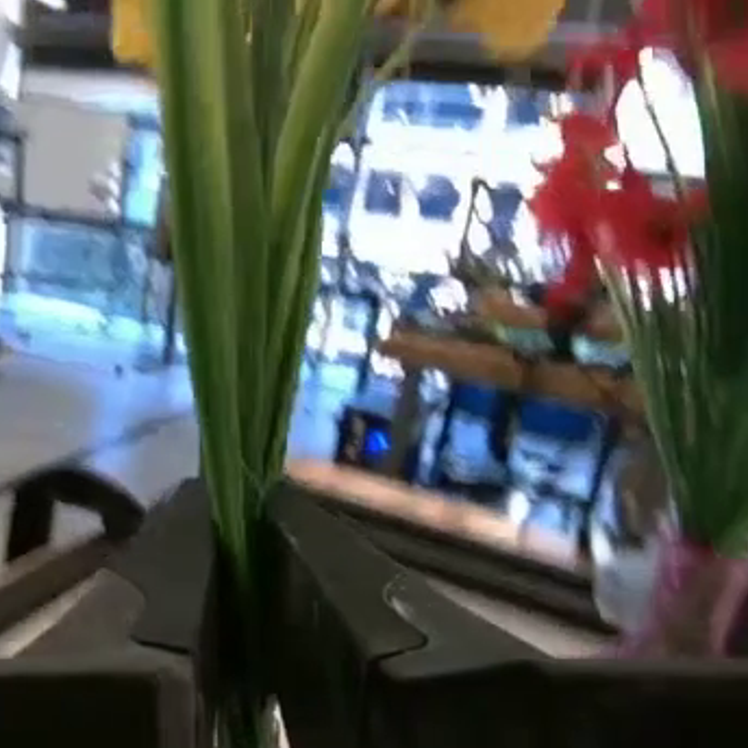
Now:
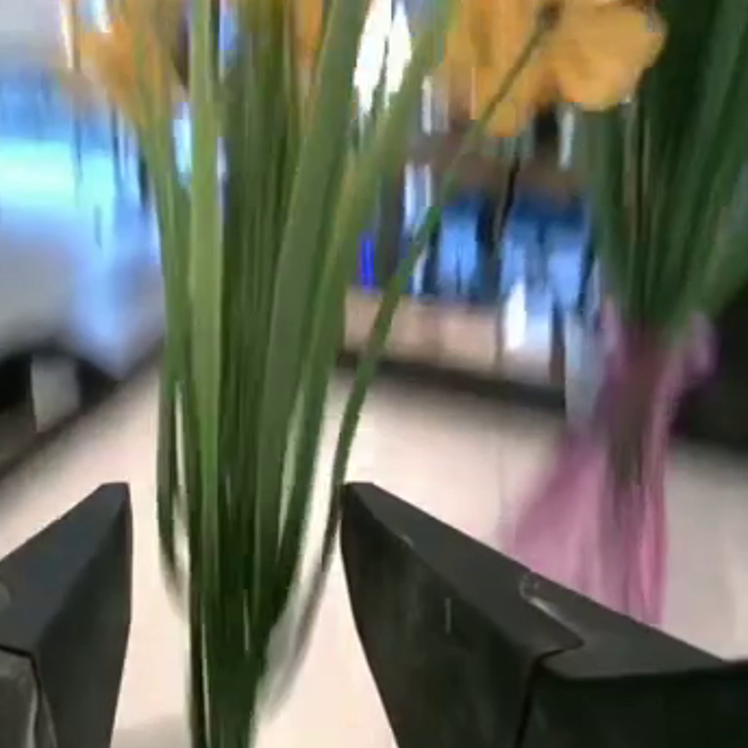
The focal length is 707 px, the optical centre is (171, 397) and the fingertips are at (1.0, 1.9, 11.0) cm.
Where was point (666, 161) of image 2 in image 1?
[720, 364]
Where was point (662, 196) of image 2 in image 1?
[723, 399]
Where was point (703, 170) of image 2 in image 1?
out of view
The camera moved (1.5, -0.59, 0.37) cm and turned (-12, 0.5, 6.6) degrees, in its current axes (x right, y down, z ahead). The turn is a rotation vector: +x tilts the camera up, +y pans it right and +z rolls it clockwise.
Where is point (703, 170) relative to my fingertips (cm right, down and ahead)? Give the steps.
Match in image 1: out of view, so can't triangulate
Depth ≈ 19.3 cm
Right of the camera ≈ 14.8 cm
Down from the camera ≈ -6.3 cm
Offset = (right, down, depth) − fingertips = (14.8, -6.3, 19.3) − (1.0, 1.9, 11.0) = (13.8, -8.2, 8.3) cm
Between the fingers? no
